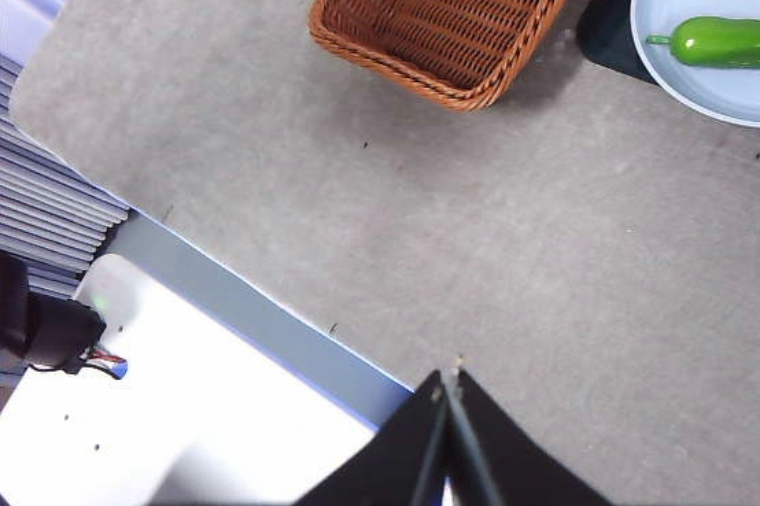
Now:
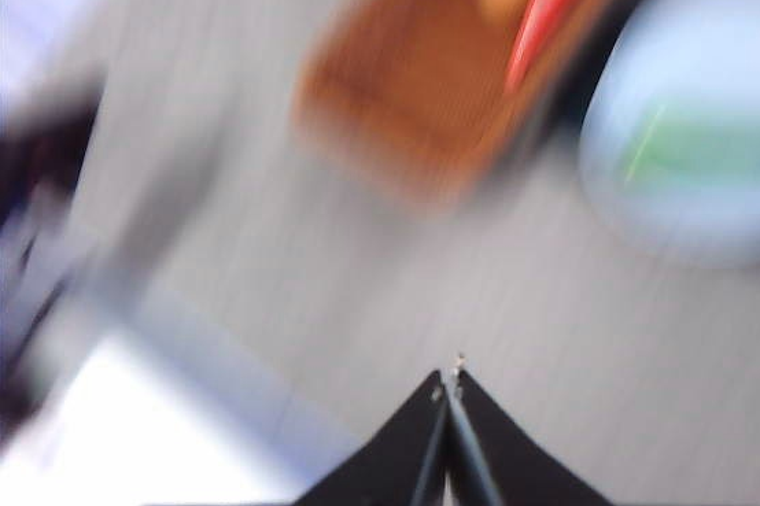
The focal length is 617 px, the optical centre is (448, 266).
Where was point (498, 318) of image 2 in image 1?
[542, 235]
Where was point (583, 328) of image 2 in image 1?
[633, 240]
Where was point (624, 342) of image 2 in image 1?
[678, 252]
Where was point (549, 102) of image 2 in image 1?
out of view
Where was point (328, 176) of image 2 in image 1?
[357, 94]
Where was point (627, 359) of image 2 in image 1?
[681, 271]
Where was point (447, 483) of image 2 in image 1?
on the gripper
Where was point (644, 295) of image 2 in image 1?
[699, 202]
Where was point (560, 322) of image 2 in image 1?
[608, 236]
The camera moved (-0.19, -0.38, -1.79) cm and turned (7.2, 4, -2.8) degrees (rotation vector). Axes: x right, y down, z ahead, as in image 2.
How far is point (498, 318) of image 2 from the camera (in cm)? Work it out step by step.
Match in image 1: (542, 235)
Lens distortion: small
Corrected for the turn = (542, 235) rotated by (-7.2, -4, 2.8) degrees = (498, 316)
Shift in y = 316 - 318 = -2 px, too small to triangulate
Depth by eye ≈ 47.1 cm
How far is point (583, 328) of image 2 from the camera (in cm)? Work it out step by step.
Match in image 1: (633, 240)
Lens distortion: small
Corrected for the turn = (633, 240) rotated by (-7.2, -4, 2.8) degrees = (587, 325)
Shift in x = 587 - 583 = 4 px, too small to triangulate
Depth by eye ≈ 44.9 cm
